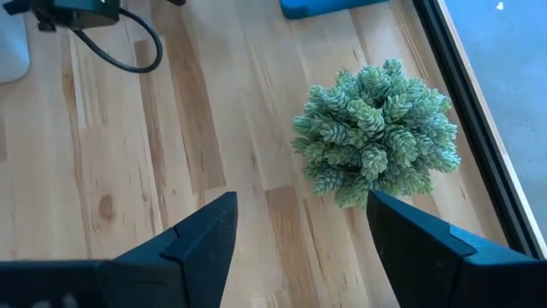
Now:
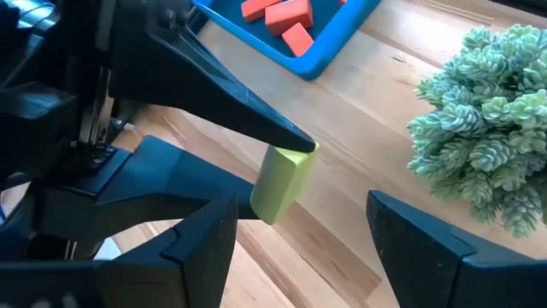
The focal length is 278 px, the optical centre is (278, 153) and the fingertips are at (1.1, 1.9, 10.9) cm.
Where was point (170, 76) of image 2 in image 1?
out of view
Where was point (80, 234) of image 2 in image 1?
out of view
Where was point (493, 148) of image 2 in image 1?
[337, 128]
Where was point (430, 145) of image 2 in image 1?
[314, 110]
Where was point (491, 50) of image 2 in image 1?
[387, 75]
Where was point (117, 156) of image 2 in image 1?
out of view
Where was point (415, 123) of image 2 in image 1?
[314, 88]
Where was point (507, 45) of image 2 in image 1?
[397, 79]
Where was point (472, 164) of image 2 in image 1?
[321, 132]
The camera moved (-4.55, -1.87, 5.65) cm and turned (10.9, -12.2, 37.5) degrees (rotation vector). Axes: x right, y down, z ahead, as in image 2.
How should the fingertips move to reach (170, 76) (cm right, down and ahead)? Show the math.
Same point in image 1: out of view, so can't triangulate
Depth ~ 8.7 cm
Right of the camera = (x - centre x) * depth / focal length = (170 - 278) * 8.7 / 278 = -3.4 cm
Down from the camera = (y - centre y) * depth / focal length = (76 - 153) * 8.7 / 278 = -2.4 cm
From the fingertips = (right, down, depth) - fingertips = (-3.4, -2.4, 8.7) - (1.1, 1.9, 10.9) = (-4.5, -4.3, -2.2) cm
If I closed now, would that point be between the fingertips? no
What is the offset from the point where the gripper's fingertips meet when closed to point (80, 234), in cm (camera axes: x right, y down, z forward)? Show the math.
Same point in image 1: out of view, so can't triangulate
Depth ~ 10.2 cm
Right of the camera = (x - centre x) * depth / focal length = (80 - 278) * 10.2 / 278 = -7.3 cm
Down from the camera = (y - centre y) * depth / focal length = (234 - 153) * 10.2 / 278 = 3.0 cm
From the fingertips = (right, down, depth) - fingertips = (-7.3, 3.0, 10.2) - (1.1, 1.9, 10.9) = (-8.4, 1.1, -0.7) cm
If I closed now, would that point be between the fingertips? no
